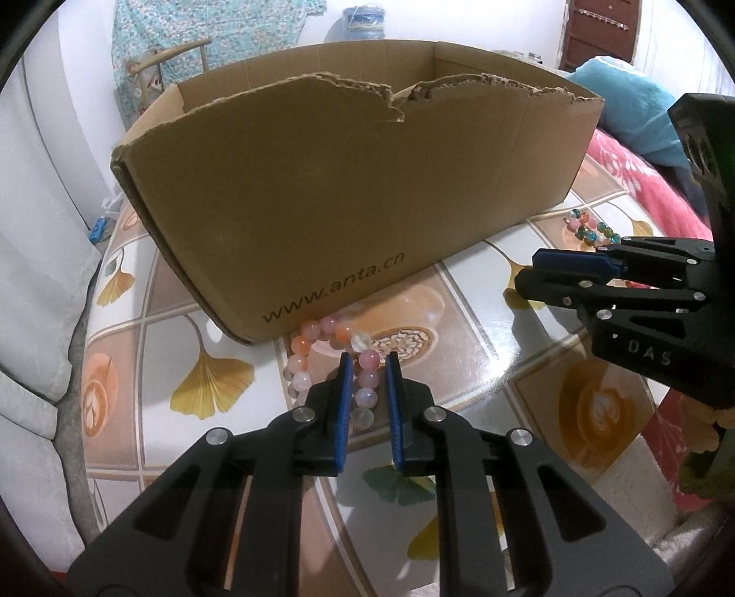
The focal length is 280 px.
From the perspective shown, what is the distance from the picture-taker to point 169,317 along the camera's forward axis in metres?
0.144

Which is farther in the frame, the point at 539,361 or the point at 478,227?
the point at 478,227

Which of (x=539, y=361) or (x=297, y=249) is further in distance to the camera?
(x=539, y=361)

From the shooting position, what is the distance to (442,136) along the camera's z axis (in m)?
0.090

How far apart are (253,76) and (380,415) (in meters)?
0.287

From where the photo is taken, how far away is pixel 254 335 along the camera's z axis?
0.124 metres

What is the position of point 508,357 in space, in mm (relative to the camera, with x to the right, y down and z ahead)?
(71, 33, 130)

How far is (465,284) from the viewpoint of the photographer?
15.7 cm

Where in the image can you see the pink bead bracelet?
(322, 363)

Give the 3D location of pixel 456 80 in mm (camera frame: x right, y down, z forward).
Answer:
(29, -72, 73)

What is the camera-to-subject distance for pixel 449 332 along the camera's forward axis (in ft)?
0.458

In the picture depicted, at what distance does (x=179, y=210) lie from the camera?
63 mm

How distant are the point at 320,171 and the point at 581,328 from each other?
0.545 ft

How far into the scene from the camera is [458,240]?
6.22 inches

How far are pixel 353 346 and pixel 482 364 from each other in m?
0.064

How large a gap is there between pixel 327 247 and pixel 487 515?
99 mm

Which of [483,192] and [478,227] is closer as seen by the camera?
[483,192]

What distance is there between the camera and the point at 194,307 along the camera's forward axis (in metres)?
0.149
